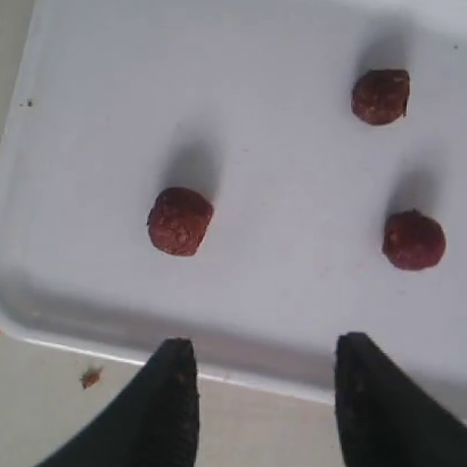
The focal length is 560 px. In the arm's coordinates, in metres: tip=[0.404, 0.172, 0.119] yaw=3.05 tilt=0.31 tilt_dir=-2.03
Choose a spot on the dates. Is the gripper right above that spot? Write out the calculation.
Dates: pixel (180, 222)
Spot straight below the gripper: (219, 274)
Offset right in the image ≈ -0.018 m
Offset up in the image ≈ 0.025 m
Image right, in the arm's axes = (cos(yaw), sin(yaw)) = (cos(3.05), sin(3.05)) = (-0.996, 0.091)
Image up, in the arm's axes = (-sin(yaw), cos(yaw)) = (-0.091, -0.996)
Move = offset right × image right + offset up × image up = -0.018 × (-0.996, 0.091) + 0.025 × (-0.091, -0.996) = (0.016, -0.027) m
Goal = tip + move = (0.404, 0.172) + (0.016, -0.027) = (0.420, 0.145) m
Length of the move = √(0.016² + (-0.027)²) = 0.031 m
Lined up (within 0.02 m)? 0.031 ≥ 0.02, so no
